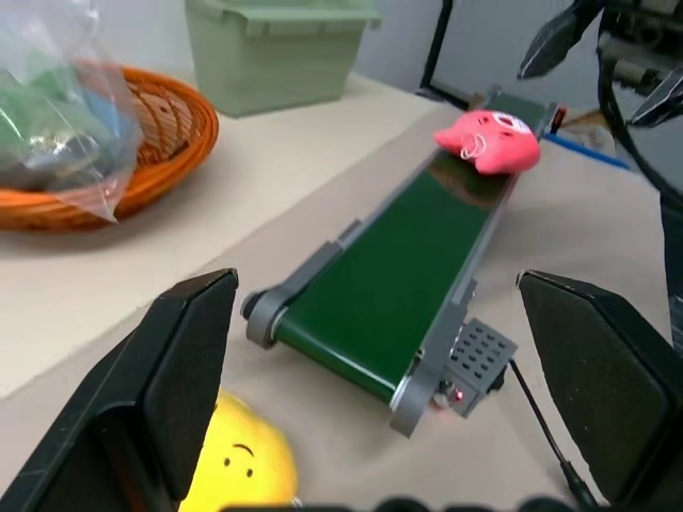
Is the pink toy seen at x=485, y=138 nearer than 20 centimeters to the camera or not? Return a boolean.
false
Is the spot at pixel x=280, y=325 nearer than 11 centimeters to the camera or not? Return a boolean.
false
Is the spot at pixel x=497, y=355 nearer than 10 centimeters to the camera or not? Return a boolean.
false
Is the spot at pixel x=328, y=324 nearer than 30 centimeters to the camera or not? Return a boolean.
true
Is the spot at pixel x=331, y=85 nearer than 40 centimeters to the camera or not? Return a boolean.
false
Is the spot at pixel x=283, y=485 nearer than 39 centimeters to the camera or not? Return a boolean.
true
